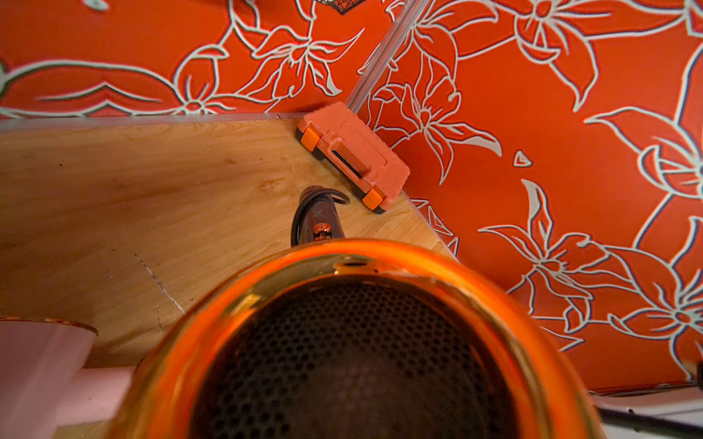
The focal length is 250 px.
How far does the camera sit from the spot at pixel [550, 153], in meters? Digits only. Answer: 0.556
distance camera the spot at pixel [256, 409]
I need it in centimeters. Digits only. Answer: 6.3
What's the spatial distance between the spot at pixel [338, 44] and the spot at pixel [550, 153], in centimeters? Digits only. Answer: 53.7
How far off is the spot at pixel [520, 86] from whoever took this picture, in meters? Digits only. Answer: 0.554
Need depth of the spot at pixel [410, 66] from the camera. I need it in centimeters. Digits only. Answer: 67.7
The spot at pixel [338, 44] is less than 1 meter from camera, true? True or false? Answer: true
